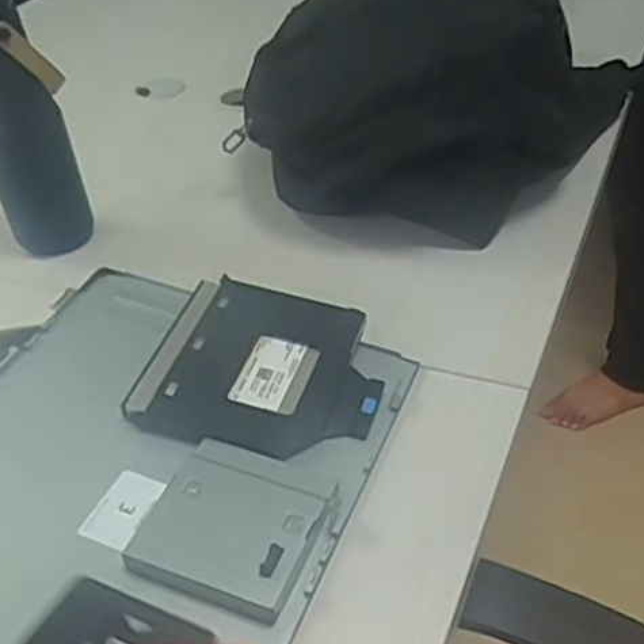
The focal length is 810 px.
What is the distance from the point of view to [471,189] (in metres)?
0.664

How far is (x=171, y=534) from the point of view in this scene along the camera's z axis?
1.485 feet

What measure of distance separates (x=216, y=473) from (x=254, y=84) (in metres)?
0.416

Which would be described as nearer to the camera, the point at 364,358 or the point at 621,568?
the point at 364,358

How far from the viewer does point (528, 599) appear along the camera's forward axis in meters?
0.542

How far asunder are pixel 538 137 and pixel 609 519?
34.59 inches

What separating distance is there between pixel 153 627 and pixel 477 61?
517 millimetres

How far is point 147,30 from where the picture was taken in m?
1.020

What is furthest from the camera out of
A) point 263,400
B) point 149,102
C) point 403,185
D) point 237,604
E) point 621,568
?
point 621,568

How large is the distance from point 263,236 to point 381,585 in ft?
1.267

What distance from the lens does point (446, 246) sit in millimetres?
706

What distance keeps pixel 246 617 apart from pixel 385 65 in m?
0.450

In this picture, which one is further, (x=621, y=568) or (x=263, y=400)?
(x=621, y=568)

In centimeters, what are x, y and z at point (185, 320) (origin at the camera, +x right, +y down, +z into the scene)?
(-9.9, -0.1, 59.0)

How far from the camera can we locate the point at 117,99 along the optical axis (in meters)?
1.027

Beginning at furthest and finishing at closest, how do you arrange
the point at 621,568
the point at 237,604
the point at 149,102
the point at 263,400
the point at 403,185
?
the point at 621,568, the point at 149,102, the point at 403,185, the point at 263,400, the point at 237,604

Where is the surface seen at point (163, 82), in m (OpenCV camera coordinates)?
(-0.199, -0.301, 1.031)

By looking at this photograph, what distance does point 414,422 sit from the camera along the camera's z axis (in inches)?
21.55

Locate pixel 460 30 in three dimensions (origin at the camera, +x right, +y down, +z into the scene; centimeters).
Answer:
(11.6, -24.5, 68.0)

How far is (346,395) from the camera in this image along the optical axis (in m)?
0.548

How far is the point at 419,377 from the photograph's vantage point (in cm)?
56.9

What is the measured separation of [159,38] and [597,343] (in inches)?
43.88

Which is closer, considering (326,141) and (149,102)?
(326,141)
